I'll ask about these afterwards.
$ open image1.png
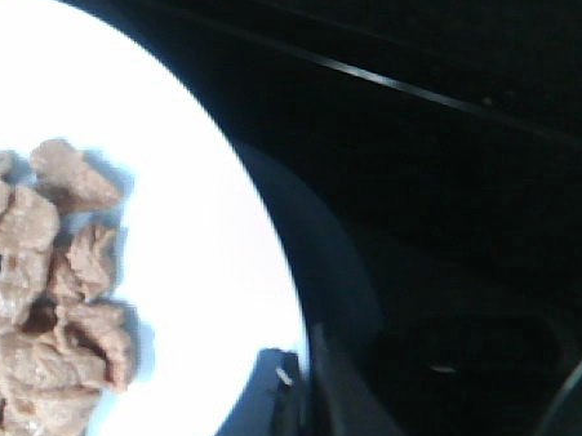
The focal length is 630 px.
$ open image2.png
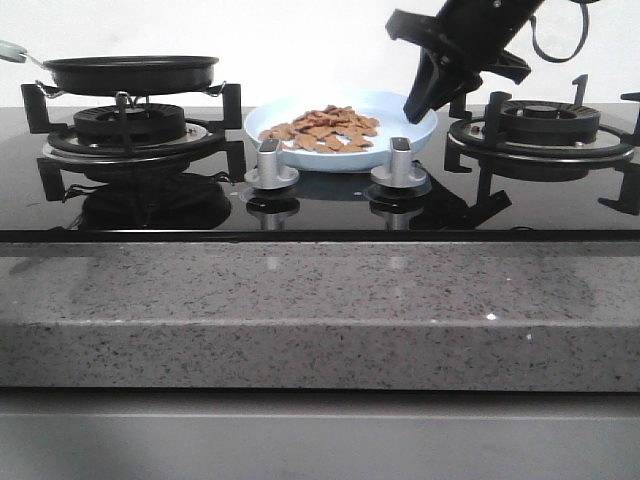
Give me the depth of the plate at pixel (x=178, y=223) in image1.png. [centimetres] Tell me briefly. About 13.4 centimeters.
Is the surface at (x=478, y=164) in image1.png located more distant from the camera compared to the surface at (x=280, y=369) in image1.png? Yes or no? yes
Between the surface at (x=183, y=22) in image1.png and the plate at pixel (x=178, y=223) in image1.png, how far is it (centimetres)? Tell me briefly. roughly 9.4 centimeters
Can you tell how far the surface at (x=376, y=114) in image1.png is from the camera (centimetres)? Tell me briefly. The depth is 17.6 centimeters.
